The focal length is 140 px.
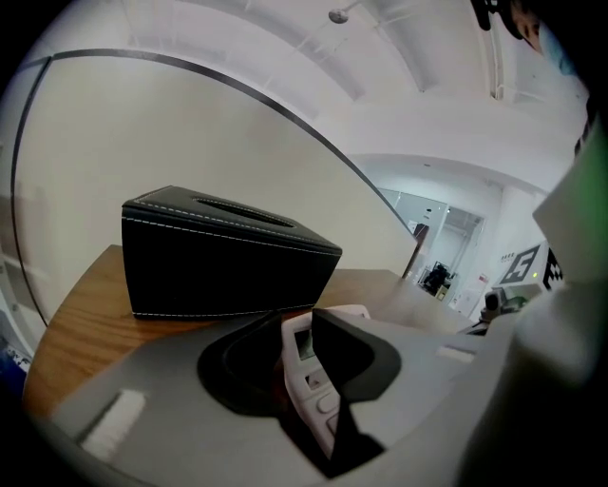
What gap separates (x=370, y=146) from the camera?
2234mm

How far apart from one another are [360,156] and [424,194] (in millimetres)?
2017

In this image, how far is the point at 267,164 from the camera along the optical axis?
0.20 meters

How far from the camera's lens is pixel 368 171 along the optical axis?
3.49m

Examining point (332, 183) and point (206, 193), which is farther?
point (332, 183)

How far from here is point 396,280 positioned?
1.901 feet

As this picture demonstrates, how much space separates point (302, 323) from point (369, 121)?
3.45 metres

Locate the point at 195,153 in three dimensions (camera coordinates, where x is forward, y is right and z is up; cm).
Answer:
(14.1, -13.8, 11.3)

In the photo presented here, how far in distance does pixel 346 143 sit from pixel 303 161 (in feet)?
10.52

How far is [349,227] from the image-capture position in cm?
37.8

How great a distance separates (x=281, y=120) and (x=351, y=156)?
3047 mm

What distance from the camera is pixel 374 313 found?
0.23m

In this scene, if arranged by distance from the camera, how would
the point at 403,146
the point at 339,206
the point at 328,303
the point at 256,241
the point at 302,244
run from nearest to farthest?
the point at 256,241 < the point at 302,244 < the point at 328,303 < the point at 339,206 < the point at 403,146

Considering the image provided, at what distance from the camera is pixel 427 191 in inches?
109.63

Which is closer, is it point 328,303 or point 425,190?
point 328,303

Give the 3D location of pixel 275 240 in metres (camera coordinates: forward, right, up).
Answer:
(0.117, -0.023, 0.001)

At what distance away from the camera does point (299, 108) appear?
297.5cm
